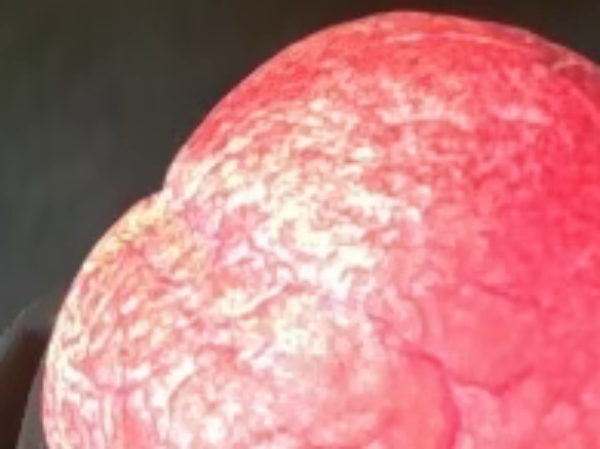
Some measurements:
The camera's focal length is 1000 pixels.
Which lies at the greater depth: the point at <235, 222> or the point at <1, 1>?
(A) the point at <1, 1>
(B) the point at <235, 222>
A
The point at <1, 149> or the point at <481, 164>: which one is nearer the camera?
(A) the point at <481, 164>
(B) the point at <1, 149>
A
What's the camera depth reading for the point at <540, 352>?
(A) 0.04 meters
(B) 0.07 meters
B
How much distance lies between the point at <540, 352> and the point at <1, 1>, point to point?
(A) 0.08 meters
(B) 0.15 meters
A
Estimate the distance that separates the point at <429, 204> and the point at <1, 149>.
(A) 0.15 meters
(B) 0.07 meters
B
